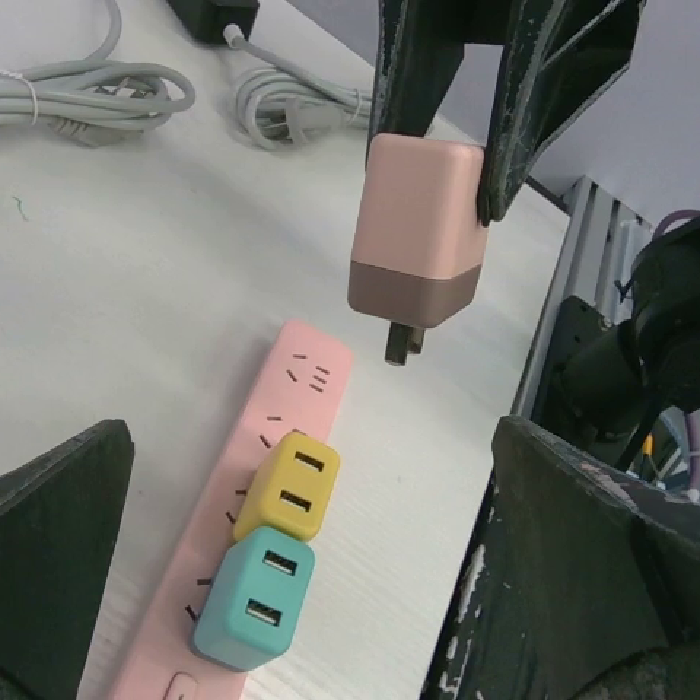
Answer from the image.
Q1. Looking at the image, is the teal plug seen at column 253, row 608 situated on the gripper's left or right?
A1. left

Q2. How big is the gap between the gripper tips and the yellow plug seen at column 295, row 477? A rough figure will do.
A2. ~10 centimetres

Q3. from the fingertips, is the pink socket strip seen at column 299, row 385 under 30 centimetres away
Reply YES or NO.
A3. YES

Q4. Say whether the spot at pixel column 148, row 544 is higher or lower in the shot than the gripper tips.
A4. lower

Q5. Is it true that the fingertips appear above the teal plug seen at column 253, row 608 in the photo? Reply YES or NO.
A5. YES

